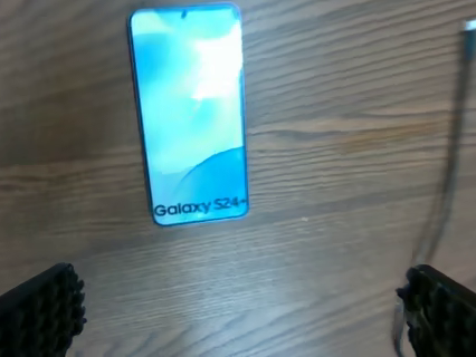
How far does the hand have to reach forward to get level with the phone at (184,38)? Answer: 18.9 cm
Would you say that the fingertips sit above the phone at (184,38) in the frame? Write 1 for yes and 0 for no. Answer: 0
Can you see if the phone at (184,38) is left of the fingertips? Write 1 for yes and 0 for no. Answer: 1
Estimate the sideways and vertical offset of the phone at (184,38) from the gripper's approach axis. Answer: 3.4 cm to the left, 3.5 cm up
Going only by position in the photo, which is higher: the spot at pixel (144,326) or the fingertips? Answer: the fingertips
